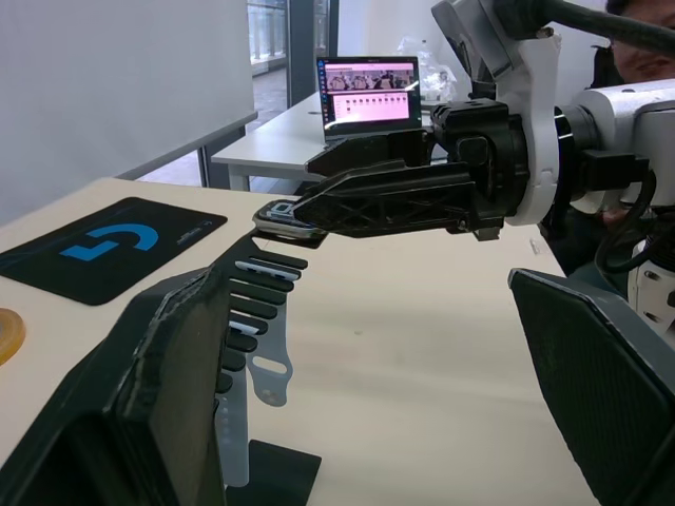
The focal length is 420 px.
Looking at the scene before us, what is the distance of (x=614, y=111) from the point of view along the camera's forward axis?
0.597ft

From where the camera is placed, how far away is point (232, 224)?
0.643 metres

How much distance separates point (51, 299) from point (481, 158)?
18.52 inches

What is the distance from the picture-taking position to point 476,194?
174 mm

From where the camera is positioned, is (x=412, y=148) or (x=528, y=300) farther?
(x=412, y=148)

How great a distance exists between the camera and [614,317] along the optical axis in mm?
68

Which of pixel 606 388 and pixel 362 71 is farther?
pixel 362 71

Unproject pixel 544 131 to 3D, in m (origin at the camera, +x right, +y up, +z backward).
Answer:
(0.089, 0.051, -0.172)

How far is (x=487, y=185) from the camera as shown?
0.177 meters

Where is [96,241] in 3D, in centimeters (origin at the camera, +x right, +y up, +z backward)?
(-32.6, 1.3, -56.7)

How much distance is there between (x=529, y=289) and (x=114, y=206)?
73.3 centimetres

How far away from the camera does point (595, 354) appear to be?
0.069 m

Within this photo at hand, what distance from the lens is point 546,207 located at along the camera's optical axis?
184 mm

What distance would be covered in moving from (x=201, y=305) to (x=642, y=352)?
0.239 feet

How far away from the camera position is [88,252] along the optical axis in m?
0.539

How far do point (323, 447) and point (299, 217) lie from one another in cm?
19.7

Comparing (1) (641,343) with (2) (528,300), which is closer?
(1) (641,343)
